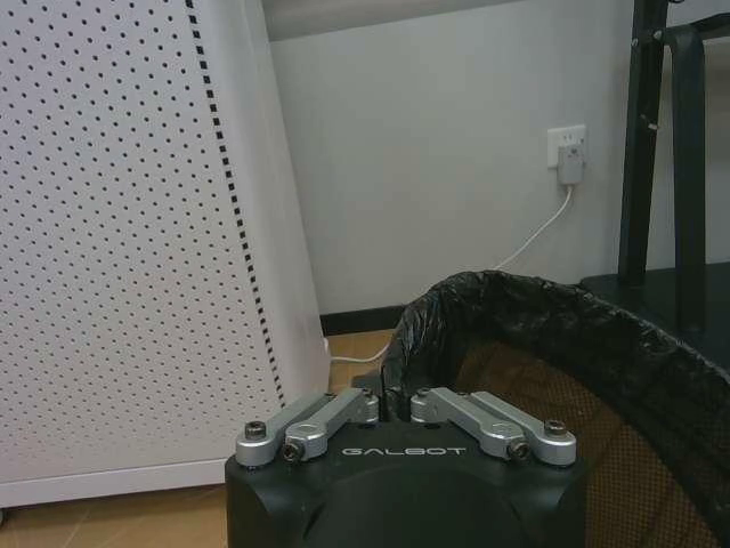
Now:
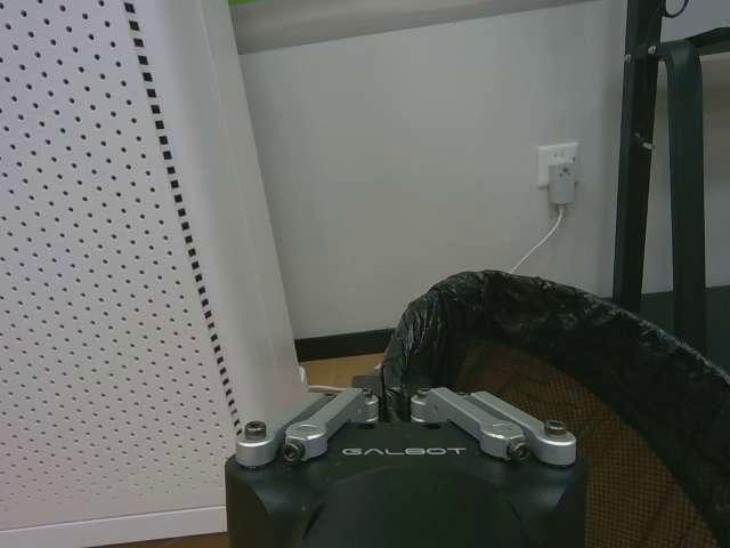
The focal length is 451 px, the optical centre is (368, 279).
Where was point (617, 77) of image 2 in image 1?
[624, 61]
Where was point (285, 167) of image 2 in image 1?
[306, 150]
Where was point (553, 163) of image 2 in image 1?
[562, 145]
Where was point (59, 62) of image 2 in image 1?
[127, 53]
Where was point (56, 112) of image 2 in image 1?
[123, 97]
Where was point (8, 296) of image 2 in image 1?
[76, 264]
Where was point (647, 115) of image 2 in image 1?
[652, 98]
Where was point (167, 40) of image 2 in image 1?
[220, 32]
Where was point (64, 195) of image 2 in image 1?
[128, 172]
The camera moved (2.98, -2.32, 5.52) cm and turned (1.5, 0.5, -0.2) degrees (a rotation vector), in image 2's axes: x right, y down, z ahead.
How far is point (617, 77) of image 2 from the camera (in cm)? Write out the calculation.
Same point in image 1: (624, 61)
Lens distortion: small
Corrected for the turn = (624, 61) rotated by (-1.5, -0.5, 0.2) degrees = (616, 77)
Disparity in x = 616 - 617 = -1 px, too small to triangulate
Depth by eye ~ 89.3 cm
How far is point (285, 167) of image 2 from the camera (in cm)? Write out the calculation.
Same point in image 1: (306, 150)
Lens distortion: small
Corrected for the turn = (306, 150) rotated by (-1.5, -0.5, 0.2) degrees = (303, 162)
Disparity in x = 303 - 285 = 18 px
Pixels from centre = 303 - 368 = -65 px
Depth = (focal length * move right - pixels from centre * move ahead) / disparity = (451 * 2.98 - (-65) * 5.52) / 18 = (1343.98 - (-358.8)) / 18 = 1702.78 / 18 = 94.6 cm
